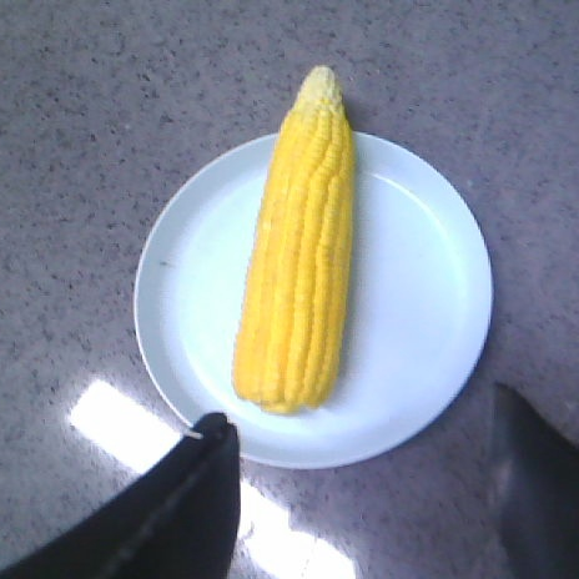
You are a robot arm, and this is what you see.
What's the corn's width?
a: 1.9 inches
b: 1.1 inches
a

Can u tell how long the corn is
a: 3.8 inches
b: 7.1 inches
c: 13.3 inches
b

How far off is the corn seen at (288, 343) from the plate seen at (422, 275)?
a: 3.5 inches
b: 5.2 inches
a

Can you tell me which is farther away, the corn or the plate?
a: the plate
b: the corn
a

